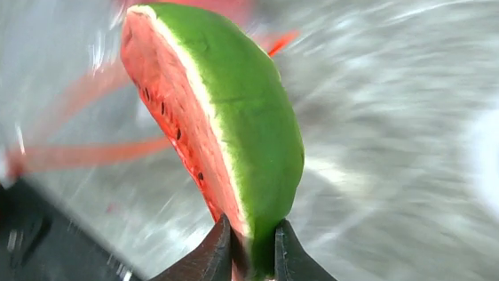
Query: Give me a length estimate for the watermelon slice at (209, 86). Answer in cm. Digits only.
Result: 9.3
